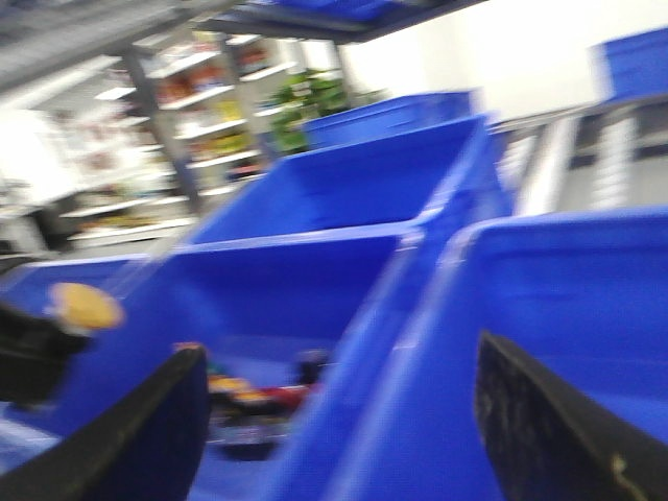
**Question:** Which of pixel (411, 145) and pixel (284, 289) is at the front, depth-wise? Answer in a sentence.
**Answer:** Pixel (284, 289) is the nearer one.

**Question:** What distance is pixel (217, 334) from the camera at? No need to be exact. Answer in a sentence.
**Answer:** I'd say 0.74 m.

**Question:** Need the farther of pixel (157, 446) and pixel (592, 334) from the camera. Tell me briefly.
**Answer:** Pixel (592, 334), by depth.

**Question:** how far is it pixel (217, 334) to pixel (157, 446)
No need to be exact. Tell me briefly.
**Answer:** 0.68 m or so.

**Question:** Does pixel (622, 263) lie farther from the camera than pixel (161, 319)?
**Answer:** no

